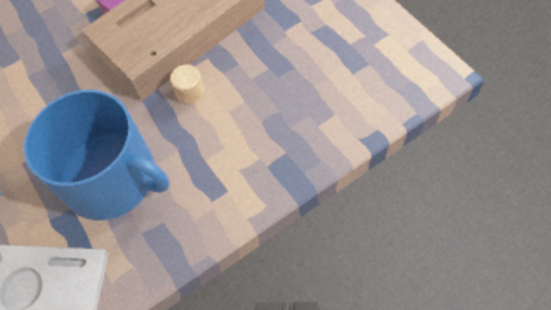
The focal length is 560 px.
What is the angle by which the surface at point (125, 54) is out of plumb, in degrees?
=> 90 degrees
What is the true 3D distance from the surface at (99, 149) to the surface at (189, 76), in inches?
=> 4.1 inches
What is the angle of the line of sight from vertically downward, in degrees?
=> 27 degrees
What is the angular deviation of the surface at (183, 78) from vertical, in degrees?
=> 90 degrees
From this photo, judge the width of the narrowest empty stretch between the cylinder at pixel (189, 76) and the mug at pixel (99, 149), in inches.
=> 2.0 inches
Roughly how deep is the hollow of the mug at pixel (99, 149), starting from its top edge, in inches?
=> 2.7 inches
